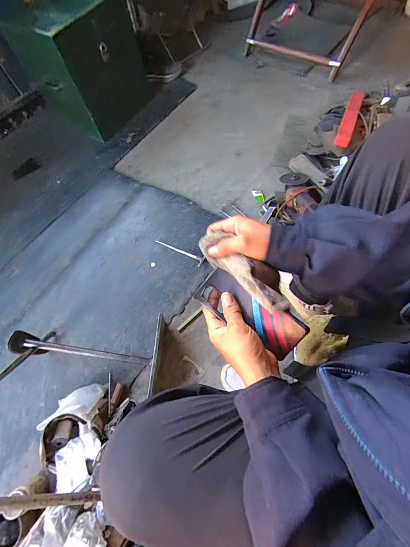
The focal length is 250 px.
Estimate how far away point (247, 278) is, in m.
0.347
